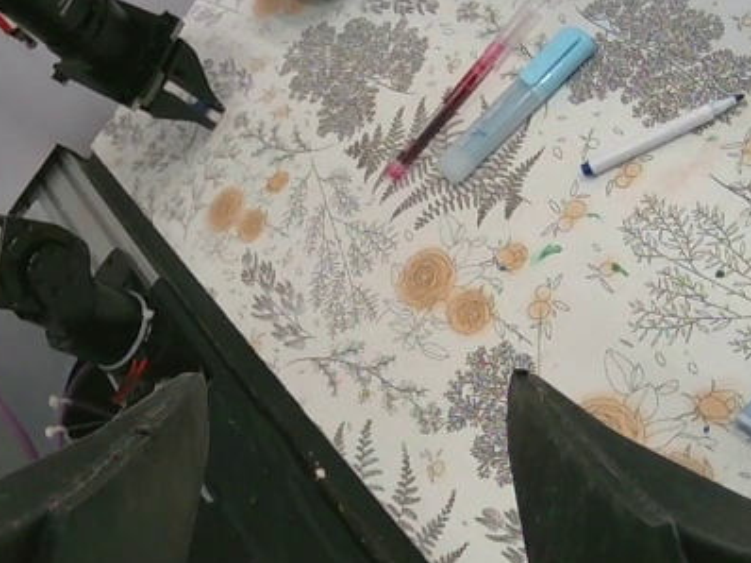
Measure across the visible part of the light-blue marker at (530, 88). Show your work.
Actual size ≈ 11.6 cm
Edges: (444, 175), (584, 34)
Apparent size = √((584 - 444)² + (175 - 34)²) = 199 px
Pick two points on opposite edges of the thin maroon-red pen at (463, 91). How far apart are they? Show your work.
Actual size ≈ 14.3 cm
Edges: (390, 176), (536, 7)
Apparent size = √((536 - 390)² + (176 - 7)²) = 223 px
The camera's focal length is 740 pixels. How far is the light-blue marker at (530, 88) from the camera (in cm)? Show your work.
Distance = focal length · actual size / apparent size = 740 · 11.6 / 199 = 43.1 cm
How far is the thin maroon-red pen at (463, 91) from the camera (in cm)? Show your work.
Distance = focal length · actual size / apparent size = 740 · 14.3 / 223 = 47.5 cm
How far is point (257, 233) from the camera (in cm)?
56.5
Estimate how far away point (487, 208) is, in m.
0.45
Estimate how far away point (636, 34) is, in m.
0.43
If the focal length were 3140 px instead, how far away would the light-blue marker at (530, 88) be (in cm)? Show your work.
Distance = focal length · actual size / apparent size = 3140 · 11.6 / 199 = 183.0 cm
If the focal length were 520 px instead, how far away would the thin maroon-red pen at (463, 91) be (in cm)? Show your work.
Distance = focal length · actual size / apparent size = 520 · 14.3 / 223 = 33.3 cm
